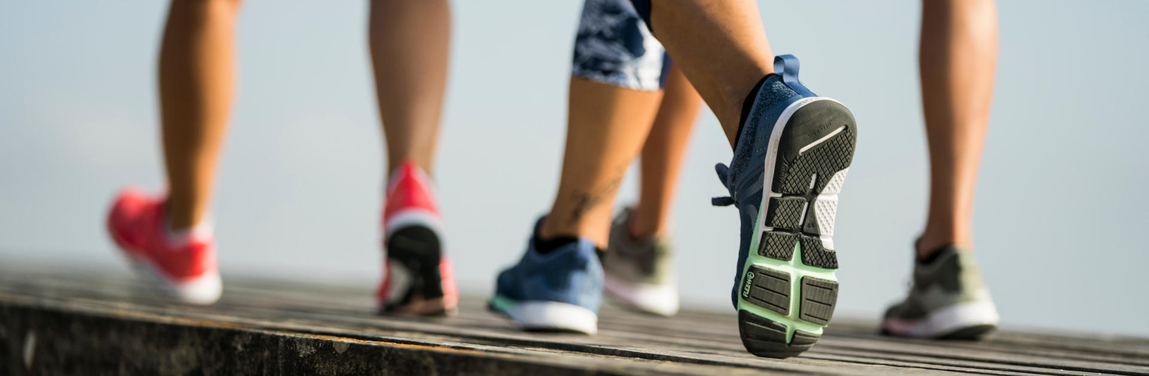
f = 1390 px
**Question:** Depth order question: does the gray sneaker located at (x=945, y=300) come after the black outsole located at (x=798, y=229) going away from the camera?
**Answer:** Yes.

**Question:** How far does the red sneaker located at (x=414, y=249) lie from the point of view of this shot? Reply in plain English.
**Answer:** Along the camera's viewing axis, the red sneaker located at (x=414, y=249) is 1.75 meters out.

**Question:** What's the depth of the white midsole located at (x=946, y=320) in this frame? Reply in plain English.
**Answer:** The distance between the lens and the white midsole located at (x=946, y=320) is 1.70 meters.

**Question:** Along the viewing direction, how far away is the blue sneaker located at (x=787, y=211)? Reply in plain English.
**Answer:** Measured from the camera, the blue sneaker located at (x=787, y=211) is 1.18 meters away.

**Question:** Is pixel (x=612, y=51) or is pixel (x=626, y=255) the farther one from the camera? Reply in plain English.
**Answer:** From the camera's viewpoint, the farther of pixel (x=612, y=51) and pixel (x=626, y=255) is pixel (x=626, y=255).

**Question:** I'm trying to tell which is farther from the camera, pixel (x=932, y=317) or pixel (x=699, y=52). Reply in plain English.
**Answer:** Of the pair pixel (x=932, y=317) and pixel (x=699, y=52), the one farther out is pixel (x=932, y=317).

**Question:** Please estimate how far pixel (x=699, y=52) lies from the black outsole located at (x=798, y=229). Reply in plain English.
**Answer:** The estimated distance from the black outsole located at (x=798, y=229) to pixel (x=699, y=52) is 0.19 meters.

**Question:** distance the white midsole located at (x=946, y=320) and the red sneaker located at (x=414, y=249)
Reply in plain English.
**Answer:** The Euclidean distance from the white midsole located at (x=946, y=320) to the red sneaker located at (x=414, y=249) measures 0.66 meters.

